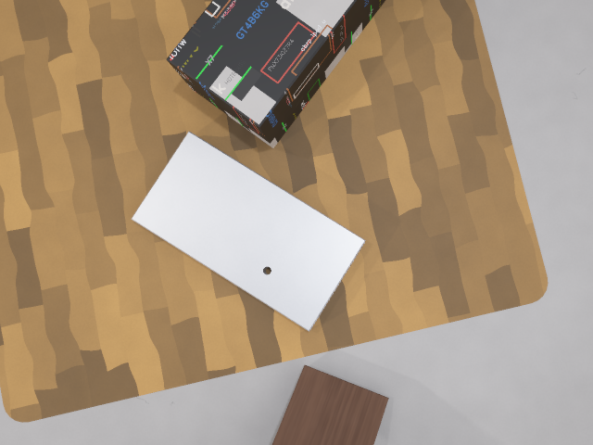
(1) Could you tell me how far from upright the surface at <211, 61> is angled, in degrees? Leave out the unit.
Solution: 90
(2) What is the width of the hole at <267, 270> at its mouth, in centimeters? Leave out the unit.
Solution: 0.4
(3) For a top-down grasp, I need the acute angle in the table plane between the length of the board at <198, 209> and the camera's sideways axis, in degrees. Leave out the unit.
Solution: 32
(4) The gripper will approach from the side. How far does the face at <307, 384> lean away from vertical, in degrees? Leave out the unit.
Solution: 64
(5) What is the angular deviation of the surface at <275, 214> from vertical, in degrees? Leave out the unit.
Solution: 90
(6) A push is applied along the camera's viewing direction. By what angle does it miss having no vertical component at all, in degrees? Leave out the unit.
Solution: 82
